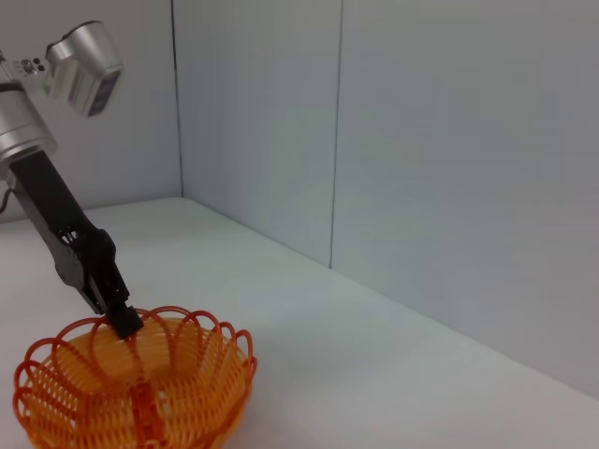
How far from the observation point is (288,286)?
0.609 meters

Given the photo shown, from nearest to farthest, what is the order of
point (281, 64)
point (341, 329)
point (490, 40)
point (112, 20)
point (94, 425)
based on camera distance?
point (94, 425) → point (490, 40) → point (341, 329) → point (281, 64) → point (112, 20)

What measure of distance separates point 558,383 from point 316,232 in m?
0.306

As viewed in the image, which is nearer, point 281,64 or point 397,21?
point 397,21

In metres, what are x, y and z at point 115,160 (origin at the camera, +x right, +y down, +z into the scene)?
(-0.287, -0.098, 0.859)

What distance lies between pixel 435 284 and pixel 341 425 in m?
0.188

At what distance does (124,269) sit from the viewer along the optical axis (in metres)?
0.645

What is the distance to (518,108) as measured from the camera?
0.428 meters

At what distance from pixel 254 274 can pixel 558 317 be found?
0.321 m

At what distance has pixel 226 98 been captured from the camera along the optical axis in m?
0.767

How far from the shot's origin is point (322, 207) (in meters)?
0.644

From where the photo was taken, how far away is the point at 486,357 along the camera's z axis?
0.481 m

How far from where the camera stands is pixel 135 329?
40.3 cm

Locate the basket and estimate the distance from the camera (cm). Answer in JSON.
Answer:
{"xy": [140, 398], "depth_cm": 39.3}

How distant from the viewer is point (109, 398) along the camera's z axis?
391mm

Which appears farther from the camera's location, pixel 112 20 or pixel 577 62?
pixel 112 20

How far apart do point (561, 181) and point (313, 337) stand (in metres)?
0.240

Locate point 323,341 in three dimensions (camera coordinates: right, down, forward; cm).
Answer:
(1.5, 10.3, 50.0)
